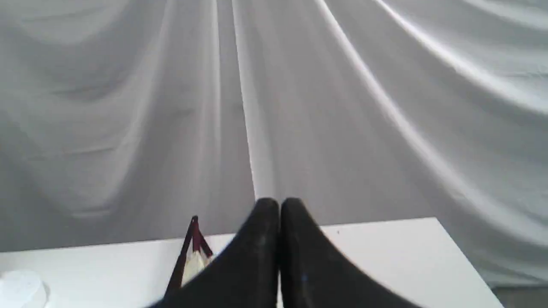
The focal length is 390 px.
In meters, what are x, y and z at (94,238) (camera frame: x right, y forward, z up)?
(-0.744, 1.596, -0.447)

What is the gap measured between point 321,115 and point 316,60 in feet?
0.656

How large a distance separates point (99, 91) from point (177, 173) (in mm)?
427

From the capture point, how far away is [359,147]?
1.430 metres

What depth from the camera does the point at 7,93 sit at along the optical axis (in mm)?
1431

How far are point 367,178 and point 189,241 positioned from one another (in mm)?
901

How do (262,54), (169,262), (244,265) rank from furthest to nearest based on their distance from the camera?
(262,54), (169,262), (244,265)

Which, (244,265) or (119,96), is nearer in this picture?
(244,265)

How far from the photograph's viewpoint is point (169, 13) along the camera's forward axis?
4.463 feet

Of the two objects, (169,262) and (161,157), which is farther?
(161,157)

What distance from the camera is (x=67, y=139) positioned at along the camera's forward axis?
1.518m

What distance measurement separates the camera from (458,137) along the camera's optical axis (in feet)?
4.788

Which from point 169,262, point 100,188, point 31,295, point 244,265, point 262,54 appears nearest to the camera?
point 244,265

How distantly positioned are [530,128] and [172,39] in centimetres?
134.4

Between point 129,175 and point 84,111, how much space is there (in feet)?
0.974

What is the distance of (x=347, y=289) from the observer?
6.6 centimetres

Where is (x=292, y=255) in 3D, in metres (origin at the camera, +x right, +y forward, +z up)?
(0.003, 0.085, -0.027)

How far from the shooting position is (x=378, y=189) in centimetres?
145.9

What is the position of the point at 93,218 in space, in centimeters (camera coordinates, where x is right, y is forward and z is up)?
(-74.1, 158.2, -36.0)

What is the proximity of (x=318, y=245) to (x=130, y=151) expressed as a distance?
1.546 meters

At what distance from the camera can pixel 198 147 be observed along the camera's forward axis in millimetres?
1492

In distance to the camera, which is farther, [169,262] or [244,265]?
[169,262]

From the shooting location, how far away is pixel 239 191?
4.923 ft
